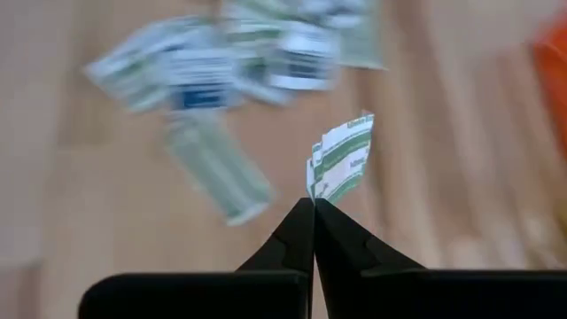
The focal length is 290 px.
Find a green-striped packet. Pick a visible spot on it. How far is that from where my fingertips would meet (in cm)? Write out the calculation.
Where the fingertips would meet: pixel (315, 209), depth ~ 10.9 cm
Green-striped packet: pixel (205, 151), depth ~ 20.4 cm
Forward = object depth - fingertip depth = 20.4 - 10.9 = 9.5 cm
Right of the fingertips ~ -6.9 cm
Down from the fingertips ~ -2.5 cm
Distance = sqrt(forward**2 + right**2 + down**2) = sqrt(9.5**2 + (-6.9)**2 + (-2.5)**2) = 12.0 cm
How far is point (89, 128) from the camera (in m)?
0.193
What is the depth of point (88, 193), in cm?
18.5
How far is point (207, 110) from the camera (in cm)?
20.9
